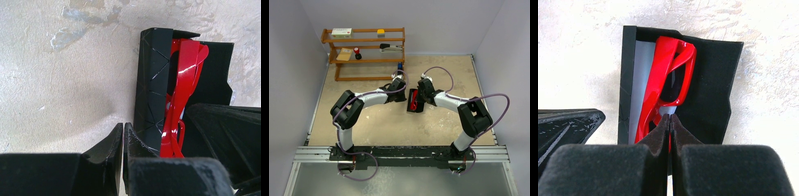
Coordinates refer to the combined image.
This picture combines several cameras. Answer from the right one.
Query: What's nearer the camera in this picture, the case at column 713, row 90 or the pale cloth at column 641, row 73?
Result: Looks like the case.
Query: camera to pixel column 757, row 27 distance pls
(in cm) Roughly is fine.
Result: The depth is 14 cm.
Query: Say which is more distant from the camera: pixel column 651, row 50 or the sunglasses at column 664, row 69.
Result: Pixel column 651, row 50 is farther.
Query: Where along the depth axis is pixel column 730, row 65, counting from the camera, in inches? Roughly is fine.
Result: It's about 5 in away.
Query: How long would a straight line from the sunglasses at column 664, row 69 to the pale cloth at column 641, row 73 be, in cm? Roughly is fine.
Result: approx 5 cm
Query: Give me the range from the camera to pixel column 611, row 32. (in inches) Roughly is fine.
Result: Maybe 7 in.
